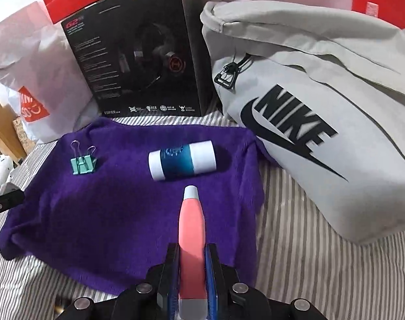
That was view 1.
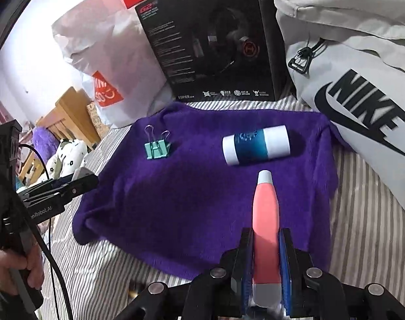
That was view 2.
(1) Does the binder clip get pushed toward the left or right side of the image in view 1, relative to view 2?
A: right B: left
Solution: B
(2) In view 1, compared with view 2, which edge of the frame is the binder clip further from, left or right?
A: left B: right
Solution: B
